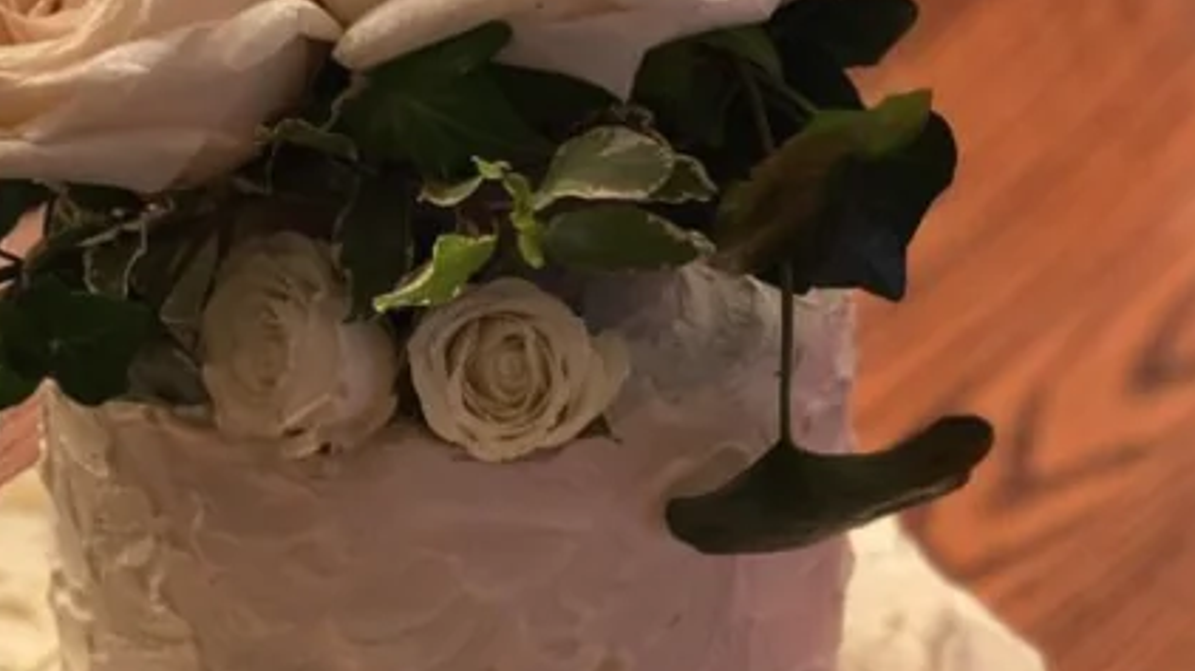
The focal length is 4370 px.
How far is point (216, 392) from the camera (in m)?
0.782
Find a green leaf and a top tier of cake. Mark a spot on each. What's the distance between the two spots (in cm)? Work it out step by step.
Green leaf: at (828, 491), depth ≈ 77.5 cm
Top tier of cake: at (454, 649), depth ≈ 81.3 cm
Gap in the image plane ≈ 7.2 cm
Depth gap = 81.3 - 77.5 = 3.8 cm
Straight-line distance = sqrt(gap in the image plane^2 + depth gap^2) = sqrt(7.2^2 + 3.8^2) = 8.1 cm
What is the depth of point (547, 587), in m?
0.810
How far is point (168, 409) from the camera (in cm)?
80.1
